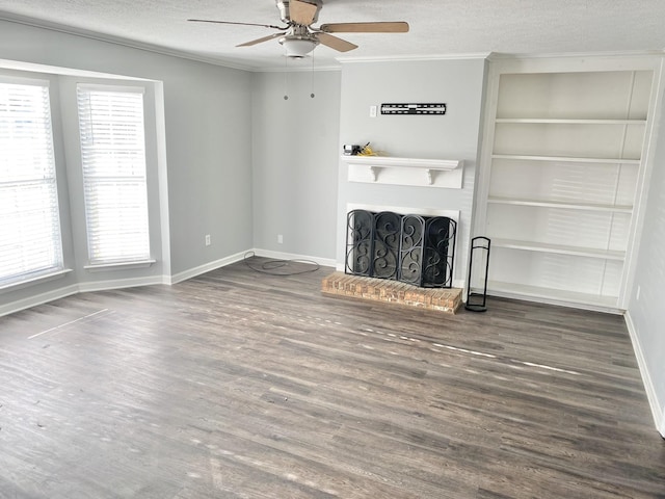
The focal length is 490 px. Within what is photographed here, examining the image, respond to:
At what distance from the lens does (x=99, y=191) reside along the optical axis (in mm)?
4805

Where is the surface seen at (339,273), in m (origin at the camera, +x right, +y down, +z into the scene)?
(0.07, 0.26, 5.29)

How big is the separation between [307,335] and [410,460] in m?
1.67

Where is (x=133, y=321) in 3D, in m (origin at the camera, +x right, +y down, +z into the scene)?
(-1.68, 0.61, 4.18)

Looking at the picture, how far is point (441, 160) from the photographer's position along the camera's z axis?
4.54m

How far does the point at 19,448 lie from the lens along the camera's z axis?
2.48m

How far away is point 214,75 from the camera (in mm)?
5441

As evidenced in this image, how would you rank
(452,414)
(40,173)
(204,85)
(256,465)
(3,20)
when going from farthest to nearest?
1. (204,85)
2. (40,173)
3. (3,20)
4. (452,414)
5. (256,465)

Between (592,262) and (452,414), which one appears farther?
(592,262)

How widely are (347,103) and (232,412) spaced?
3382 mm

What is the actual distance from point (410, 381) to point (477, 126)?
8.27 ft

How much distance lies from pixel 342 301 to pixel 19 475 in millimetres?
3022

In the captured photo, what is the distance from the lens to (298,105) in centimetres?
589

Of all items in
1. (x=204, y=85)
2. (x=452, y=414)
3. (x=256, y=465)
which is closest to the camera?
(x=256, y=465)

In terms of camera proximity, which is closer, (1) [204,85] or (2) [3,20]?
(2) [3,20]

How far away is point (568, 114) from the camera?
4734 mm

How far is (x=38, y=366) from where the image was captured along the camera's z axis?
3.34 meters

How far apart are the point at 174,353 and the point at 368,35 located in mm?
2778

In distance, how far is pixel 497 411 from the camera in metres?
2.96

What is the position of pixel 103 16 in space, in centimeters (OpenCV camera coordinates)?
(-155, -157, 333)

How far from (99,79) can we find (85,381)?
2.86m

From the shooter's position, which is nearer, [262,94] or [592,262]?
[592,262]

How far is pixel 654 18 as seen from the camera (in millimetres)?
2939
